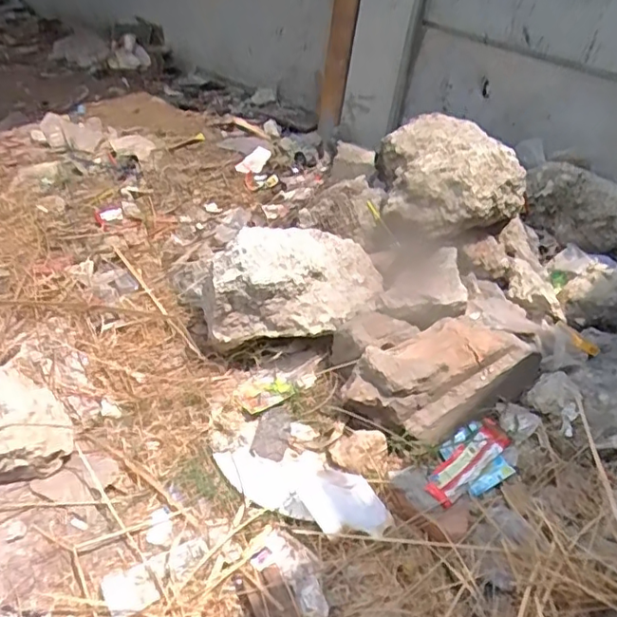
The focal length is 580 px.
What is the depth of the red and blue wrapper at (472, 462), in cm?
98.2
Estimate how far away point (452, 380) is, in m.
0.980
